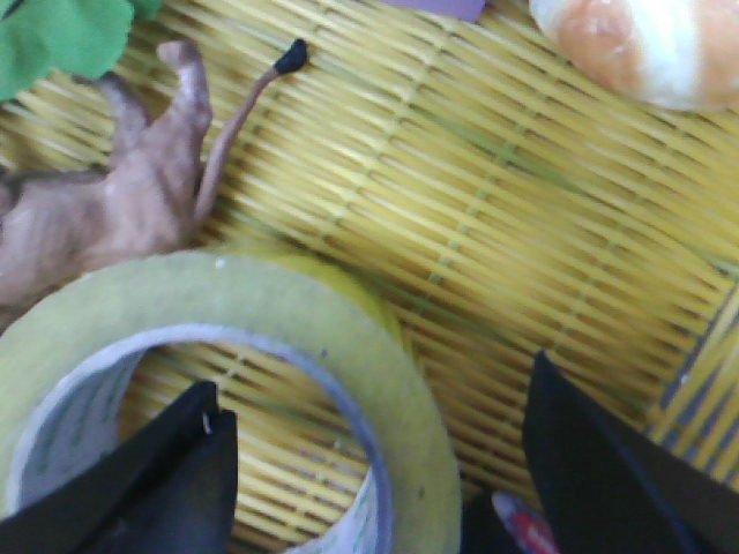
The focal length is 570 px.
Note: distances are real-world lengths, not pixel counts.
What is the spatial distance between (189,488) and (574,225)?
129mm

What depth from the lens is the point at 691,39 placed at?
0.13 metres

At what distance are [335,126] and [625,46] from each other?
0.258ft

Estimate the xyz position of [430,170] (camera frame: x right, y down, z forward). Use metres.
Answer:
(0.019, -0.028, 0.170)

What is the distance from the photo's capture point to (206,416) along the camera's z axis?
100mm

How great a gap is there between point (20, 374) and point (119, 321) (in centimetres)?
2.4

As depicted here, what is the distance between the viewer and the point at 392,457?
0.12m

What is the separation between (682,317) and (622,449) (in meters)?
0.11

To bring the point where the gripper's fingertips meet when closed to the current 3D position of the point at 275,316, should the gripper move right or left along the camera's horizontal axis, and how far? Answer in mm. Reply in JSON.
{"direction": "left", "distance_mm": 23}

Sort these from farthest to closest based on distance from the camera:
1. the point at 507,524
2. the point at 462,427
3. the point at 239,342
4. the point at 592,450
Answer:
the point at 462,427, the point at 507,524, the point at 239,342, the point at 592,450

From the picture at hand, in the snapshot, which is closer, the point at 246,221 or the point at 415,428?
the point at 415,428

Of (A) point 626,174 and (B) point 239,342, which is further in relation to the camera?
(A) point 626,174

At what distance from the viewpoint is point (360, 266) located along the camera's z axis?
0.562 ft

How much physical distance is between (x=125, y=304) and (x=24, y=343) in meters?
0.02

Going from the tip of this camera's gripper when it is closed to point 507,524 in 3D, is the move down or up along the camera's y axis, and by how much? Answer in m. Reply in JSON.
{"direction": "down", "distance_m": 0.037}

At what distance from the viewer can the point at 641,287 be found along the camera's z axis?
17.2 cm

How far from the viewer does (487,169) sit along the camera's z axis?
169mm

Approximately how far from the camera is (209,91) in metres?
0.17

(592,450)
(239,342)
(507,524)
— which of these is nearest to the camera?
(592,450)

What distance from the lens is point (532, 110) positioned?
0.552 feet

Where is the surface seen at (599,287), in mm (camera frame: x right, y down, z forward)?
(71, 7, 173)

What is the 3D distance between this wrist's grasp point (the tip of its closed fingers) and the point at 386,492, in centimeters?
2.0

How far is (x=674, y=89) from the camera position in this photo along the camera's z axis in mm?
142

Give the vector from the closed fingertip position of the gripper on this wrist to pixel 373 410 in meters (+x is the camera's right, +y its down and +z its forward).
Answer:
(-0.001, 0.000, 0.006)

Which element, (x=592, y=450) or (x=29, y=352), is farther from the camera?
(x=29, y=352)

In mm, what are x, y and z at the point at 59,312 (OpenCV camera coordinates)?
(-66, 10, 123)
